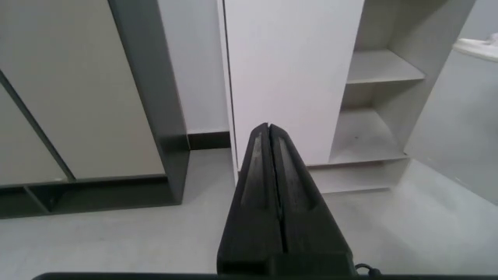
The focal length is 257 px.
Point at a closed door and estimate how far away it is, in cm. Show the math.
Location: (292, 70)
Opposite edges: (226, 90), (343, 90)
Size in the image = 343 - 226 = 117 px
Actual size ≈ 26.6 cm
Depth = focal length * actual size / size in the image = 257 * 26.6 / 117 = 58.4 cm
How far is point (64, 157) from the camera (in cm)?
64.2
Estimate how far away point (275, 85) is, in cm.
56.6
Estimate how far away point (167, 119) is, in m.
0.731
